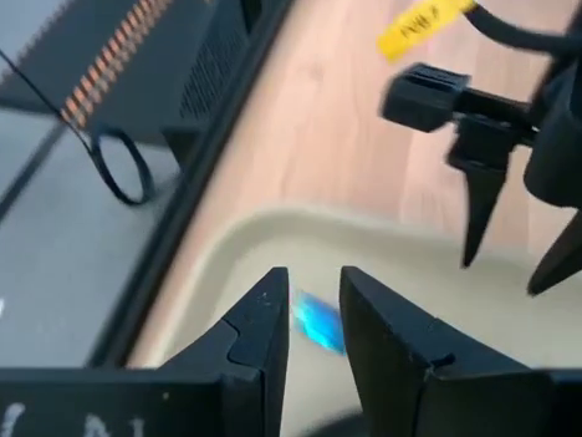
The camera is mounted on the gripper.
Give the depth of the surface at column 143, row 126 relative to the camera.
Approx. 1.535 meters.
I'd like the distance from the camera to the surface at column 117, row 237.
Approx. 1.285 meters.
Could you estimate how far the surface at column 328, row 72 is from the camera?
Approx. 0.406 meters.
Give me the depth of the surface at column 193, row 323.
Approx. 0.285 meters.
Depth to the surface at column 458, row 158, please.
Approx. 0.201 meters.
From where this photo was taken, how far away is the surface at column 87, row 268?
Approx. 1.237 meters.
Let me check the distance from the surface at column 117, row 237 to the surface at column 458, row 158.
Approx. 1.265 meters.
